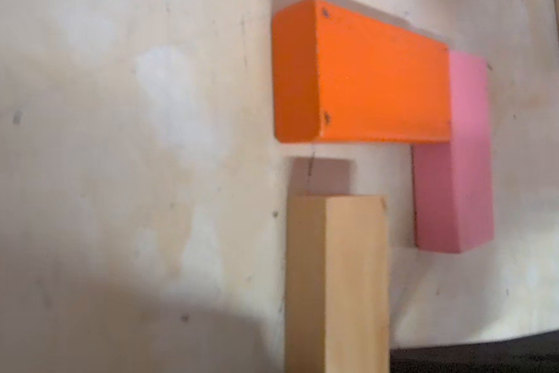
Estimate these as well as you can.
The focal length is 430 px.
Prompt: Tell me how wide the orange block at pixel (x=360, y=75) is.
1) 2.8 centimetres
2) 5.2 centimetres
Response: 1

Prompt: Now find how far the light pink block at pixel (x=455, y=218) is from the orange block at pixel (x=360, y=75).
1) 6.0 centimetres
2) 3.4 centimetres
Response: 1

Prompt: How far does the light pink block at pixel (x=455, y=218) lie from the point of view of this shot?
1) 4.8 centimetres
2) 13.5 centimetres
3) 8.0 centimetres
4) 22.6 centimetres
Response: 2

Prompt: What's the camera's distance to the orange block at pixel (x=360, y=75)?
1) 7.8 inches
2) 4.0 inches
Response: 2

